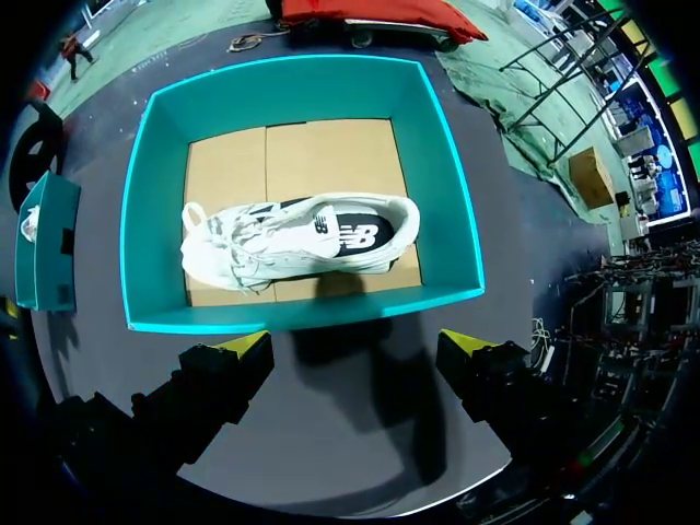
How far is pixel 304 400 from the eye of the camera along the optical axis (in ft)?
0.951

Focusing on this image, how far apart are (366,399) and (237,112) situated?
47.7cm

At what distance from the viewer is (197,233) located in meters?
0.224

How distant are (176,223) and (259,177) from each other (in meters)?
0.147

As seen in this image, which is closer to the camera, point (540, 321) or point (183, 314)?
point (183, 314)

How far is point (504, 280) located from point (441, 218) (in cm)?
23.0

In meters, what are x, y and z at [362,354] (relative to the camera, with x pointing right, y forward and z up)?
(0.011, 0.312, -0.149)

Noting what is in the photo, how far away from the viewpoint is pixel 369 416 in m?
0.302

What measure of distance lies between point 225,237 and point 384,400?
0.322 m

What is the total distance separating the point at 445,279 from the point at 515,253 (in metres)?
0.242

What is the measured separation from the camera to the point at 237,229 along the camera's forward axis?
0.223 metres

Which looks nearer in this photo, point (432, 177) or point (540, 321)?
point (432, 177)

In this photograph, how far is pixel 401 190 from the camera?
345 mm

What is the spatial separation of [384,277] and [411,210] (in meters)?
0.140

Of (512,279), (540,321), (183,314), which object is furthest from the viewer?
(540,321)

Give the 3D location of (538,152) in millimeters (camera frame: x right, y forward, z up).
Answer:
(1627, 1434, 882)

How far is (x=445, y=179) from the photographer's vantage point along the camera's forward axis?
23.8cm

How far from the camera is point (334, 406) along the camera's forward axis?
0.296 meters

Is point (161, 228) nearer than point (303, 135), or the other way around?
point (161, 228)

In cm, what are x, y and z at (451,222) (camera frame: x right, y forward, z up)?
(10.7, 24.3, 3.3)

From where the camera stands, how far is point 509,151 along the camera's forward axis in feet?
4.591

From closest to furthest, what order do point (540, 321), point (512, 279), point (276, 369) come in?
point (276, 369) < point (512, 279) < point (540, 321)

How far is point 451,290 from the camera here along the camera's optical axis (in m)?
0.221
